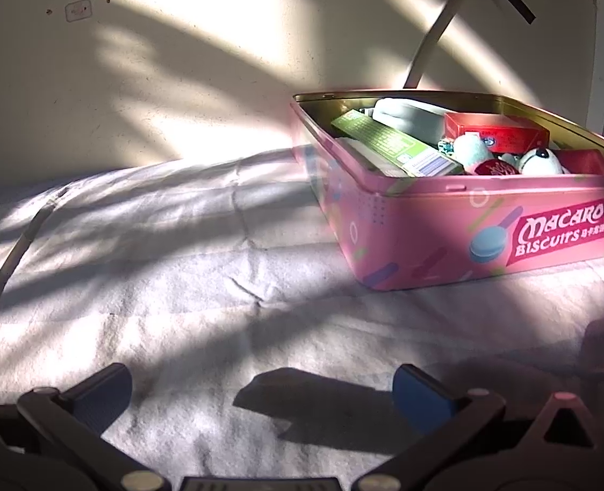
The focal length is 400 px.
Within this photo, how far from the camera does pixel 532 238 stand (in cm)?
23.9

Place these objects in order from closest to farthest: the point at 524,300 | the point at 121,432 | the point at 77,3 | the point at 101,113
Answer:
the point at 121,432
the point at 524,300
the point at 77,3
the point at 101,113

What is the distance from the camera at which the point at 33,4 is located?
0.348m

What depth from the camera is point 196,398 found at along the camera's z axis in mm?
180

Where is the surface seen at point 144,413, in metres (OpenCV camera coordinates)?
(-0.075, 0.080, 0.171)

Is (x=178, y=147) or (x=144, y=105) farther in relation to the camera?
(x=178, y=147)

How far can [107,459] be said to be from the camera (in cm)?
6.0

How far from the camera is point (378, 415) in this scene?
0.170 m

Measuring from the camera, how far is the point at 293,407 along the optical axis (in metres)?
0.175

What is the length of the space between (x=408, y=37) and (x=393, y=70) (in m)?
0.050

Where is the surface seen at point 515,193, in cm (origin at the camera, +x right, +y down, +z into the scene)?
(13.0, -3.3, 21.8)

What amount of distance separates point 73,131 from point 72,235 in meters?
0.208

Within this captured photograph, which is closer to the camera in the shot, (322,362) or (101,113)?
(322,362)

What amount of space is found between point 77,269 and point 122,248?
0.041 metres

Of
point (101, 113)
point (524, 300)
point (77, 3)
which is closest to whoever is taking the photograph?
point (524, 300)

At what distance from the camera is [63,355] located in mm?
201

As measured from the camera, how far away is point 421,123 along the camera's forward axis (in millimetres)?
404

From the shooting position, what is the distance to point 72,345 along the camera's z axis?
0.684ft

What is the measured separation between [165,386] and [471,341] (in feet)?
0.541

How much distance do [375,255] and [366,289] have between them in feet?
0.081

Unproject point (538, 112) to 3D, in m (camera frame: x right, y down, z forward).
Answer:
(0.306, -0.173, 0.432)

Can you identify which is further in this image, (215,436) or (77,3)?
(77,3)

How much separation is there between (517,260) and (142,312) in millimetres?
250
